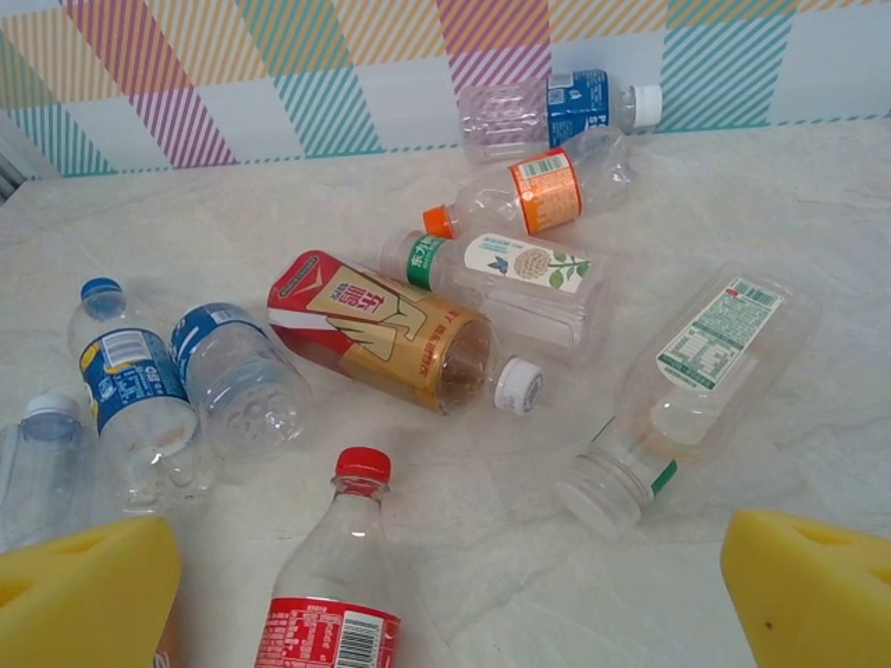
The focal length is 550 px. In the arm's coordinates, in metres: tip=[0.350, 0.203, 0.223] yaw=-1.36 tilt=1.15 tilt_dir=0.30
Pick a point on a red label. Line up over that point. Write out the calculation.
Red label: at (329, 635)
Where the gripper would land: below the image
Error right in the image ≈ -0.081 m
Error up in the image ≈ 0.014 m
Image right, in the arm's axes = (cos(yaw), sin(yaw)) = (cos(-1.36), sin(-1.36)) = (0.209, -0.978)
Image up, in the arm's axes = (-sin(yaw), cos(yaw)) = (0.978, 0.209)
Move = error right · image right + error up · image up = -0.081 · (0.209, -0.978) + 0.014 · (0.978, 0.209) = (-0.003, 0.082) m
Goal = tip + move = (0.350, 0.203) + (-0.003, 0.082) = (0.347, 0.285) m
Distance to move = √((-0.003)² + 0.082²) = 0.082 m
Lined up before moving (within 0.02 m)? 0.082 ≥ 0.02, so no
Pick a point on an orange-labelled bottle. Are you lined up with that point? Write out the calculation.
Orange-labelled bottle: at (545, 191)
Where the gripper would land: below the image
Error right in the image ≈ 0.042 m
Error up in the image ≈ 0.287 m
Image right, in the arm's axes = (cos(yaw), sin(yaw)) = (cos(-1.36), sin(-1.36)) = (0.209, -0.978)
Image up, in the arm's axes = (-sin(yaw), cos(yaw)) = (0.978, 0.209)
Move = error right · image right + error up · image up = 0.042 · (0.209, -0.978) + 0.287 · (0.978, 0.209) = (0.289, 0.019) m
Goal = tip + move = (0.350, 0.203) + (0.289, 0.019) = (0.639, 0.222) m
Distance to move = √(0.289² + 0.019²) = 0.290 m
Lined up (within 0.02 m)? 0.290 ≥ 0.02, so no
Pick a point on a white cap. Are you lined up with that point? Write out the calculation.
White cap: at (519, 387)
Where the gripper would land: below the image
Error right in the image ≈ 0.009 m
Error up in the image ≈ 0.134 m
Image right, in the arm's axes = (cos(yaw), sin(yaw)) = (cos(-1.36), sin(-1.36)) = (0.209, -0.978)
Image up, in the arm's axes = (-sin(yaw), cos(yaw)) = (0.978, 0.209)
Move = error right · image right + error up · image up = 0.009 · (0.209, -0.978) + 0.134 · (0.978, 0.209) = (0.133, 0.019) m
Goal = tip + move = (0.350, 0.203) + (0.133, 0.019) = (0.483, 0.222) m
Distance to move = √(0.133² + 0.019²) = 0.134 m
Lined up (within 0.02 m)? 0.134 ≥ 0.02, so no
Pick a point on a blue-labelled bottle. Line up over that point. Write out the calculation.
Blue-labelled bottle: at (564, 109)
Where the gripper would land: below the image
Error right in the image ≈ 0.069 m
Error up in the image ≈ 0.375 m
Image right, in the arm's axes = (cos(yaw), sin(yaw)) = (cos(-1.36), sin(-1.36)) = (0.209, -0.978)
Image up, in the arm's axes = (-sin(yaw), cos(yaw)) = (0.978, 0.209)
Move = error right · image right + error up · image up = 0.069 · (0.209, -0.978) + 0.375 · (0.978, 0.209) = (0.381, 0.011) m
Goal = tip + move = (0.350, 0.203) + (0.381, 0.011) = (0.731, 0.214) m
Distance to move = √(0.381² + 0.011²) = 0.381 m
Lined up before moving (within 0.02 m)? 0.381 ≥ 0.02, so no
